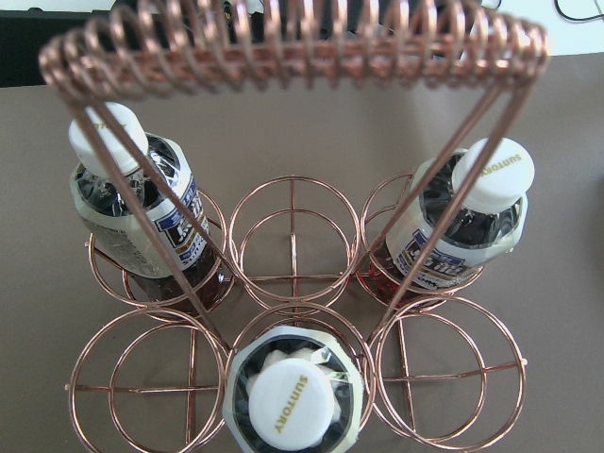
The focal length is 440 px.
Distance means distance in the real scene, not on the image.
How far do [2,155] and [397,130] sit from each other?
1.304ft

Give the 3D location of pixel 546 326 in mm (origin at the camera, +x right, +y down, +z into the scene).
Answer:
(212, 84, 380)

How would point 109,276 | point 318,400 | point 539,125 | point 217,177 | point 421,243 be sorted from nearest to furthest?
1. point 318,400
2. point 421,243
3. point 109,276
4. point 217,177
5. point 539,125

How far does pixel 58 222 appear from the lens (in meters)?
0.41

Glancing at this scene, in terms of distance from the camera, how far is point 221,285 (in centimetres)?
37.7

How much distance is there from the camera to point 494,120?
0.46m

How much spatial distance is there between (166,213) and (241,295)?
0.584ft

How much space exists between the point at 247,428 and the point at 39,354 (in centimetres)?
27.0

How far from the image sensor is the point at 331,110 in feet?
1.51

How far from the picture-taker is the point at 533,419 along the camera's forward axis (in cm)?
35.2

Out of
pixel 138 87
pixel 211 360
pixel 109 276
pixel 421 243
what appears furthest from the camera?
pixel 109 276

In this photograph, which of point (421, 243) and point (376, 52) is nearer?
point (376, 52)

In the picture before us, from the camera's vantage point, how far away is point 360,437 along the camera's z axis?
0.35m

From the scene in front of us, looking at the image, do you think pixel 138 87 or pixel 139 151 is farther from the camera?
pixel 139 151

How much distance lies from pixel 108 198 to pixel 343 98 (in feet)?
1.02

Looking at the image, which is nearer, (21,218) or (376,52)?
(376,52)

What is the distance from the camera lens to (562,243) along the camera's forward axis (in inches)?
16.08

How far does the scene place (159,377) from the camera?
0.36 meters

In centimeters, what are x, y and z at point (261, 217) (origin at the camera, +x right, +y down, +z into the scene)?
(-3.8, -1.1, 41.4)

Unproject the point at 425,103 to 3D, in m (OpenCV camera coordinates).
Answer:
(0.130, -0.133, 0.464)

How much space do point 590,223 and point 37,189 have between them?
53.0cm

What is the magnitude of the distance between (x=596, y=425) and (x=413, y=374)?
0.15 meters

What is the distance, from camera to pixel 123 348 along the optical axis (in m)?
0.37
